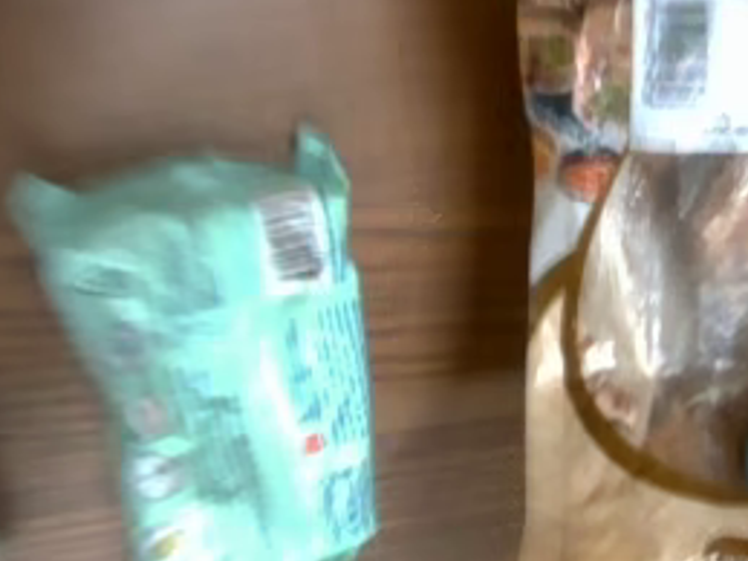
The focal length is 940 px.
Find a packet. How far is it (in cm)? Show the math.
Pixel: (197, 273)
Opposite edges: (107, 399), (360, 318)
Size in the image = √((360 − 107)² + (399 − 318)²) = 266 px
Actual size ≈ 6.8 cm
Depth = focal length × actual size ÷ size in the image = 940 × 6.8 ÷ 266 = 24.0 cm
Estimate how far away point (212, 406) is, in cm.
25.0
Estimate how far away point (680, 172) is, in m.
0.206
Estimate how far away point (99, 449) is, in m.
0.266
